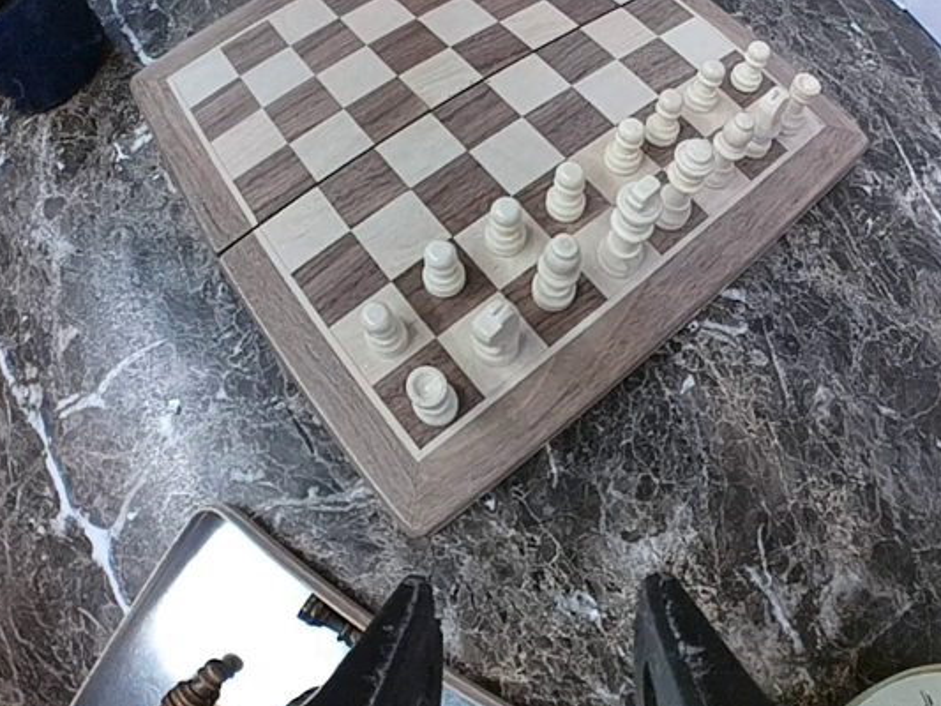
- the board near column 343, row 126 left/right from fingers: Left: 8.9 centimetres.
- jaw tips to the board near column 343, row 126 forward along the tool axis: 20.6 centimetres.
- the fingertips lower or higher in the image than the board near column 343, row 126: Lower.
